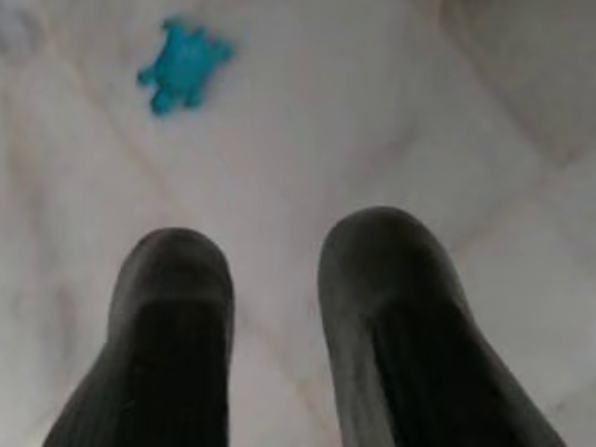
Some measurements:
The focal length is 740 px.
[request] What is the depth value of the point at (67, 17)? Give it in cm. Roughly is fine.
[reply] around 66 cm
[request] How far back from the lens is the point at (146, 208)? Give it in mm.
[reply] around 631 mm
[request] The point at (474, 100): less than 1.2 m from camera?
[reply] yes
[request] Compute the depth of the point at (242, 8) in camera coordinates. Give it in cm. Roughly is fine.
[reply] around 65 cm
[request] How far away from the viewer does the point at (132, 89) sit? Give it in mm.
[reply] around 646 mm
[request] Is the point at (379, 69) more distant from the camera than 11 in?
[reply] yes
